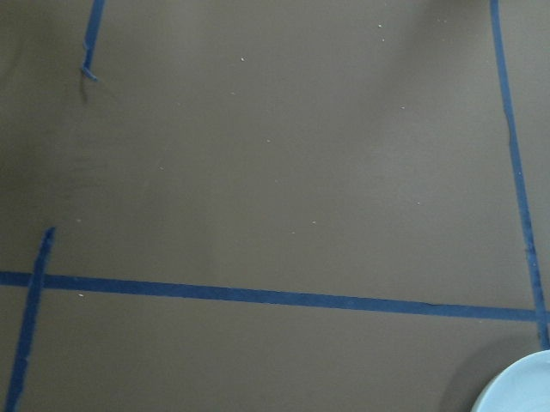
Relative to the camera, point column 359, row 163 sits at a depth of 35cm.
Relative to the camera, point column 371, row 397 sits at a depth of 30cm.
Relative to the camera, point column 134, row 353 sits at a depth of 28cm.
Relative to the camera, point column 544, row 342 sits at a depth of 33cm.
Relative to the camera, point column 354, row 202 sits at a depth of 34cm.
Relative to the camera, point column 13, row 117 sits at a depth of 32cm.
